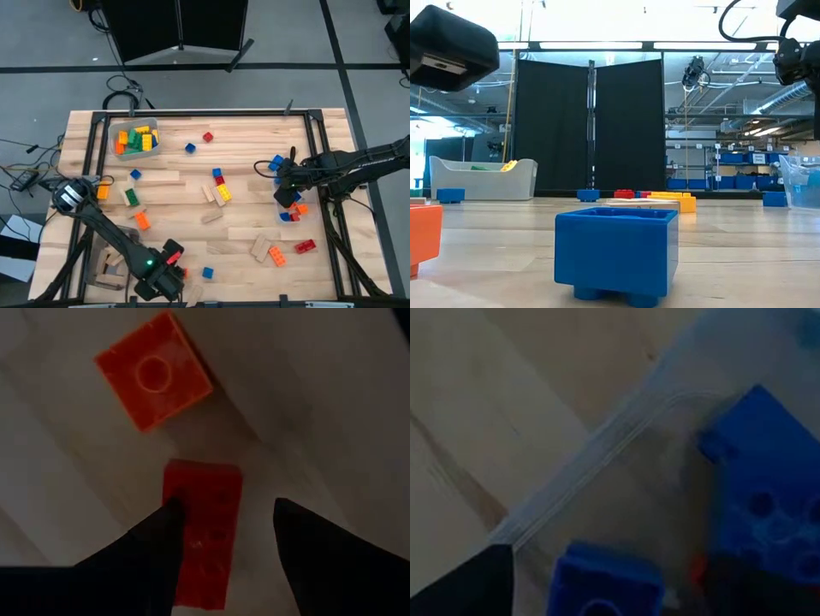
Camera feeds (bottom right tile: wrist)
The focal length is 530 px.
(1) How far into the scene is the spot at column 765, row 341, counting from the camera?
Solution: 0.199 meters
(2) The spot at column 719, row 454: more than 0.1 meters from the lens or not? Return a boolean.
Solution: True
(3) Say the depth of the spot at column 607, row 556.
Solution: 0.173 meters
(4) Let me know whether the spot at column 724, row 374 is farther from the camera than 0.3 meters. Return a boolean.
Solution: False
(5) farther from camera: the spot at column 804, row 538 or the spot at column 427, row 525?
Solution: The spot at column 427, row 525
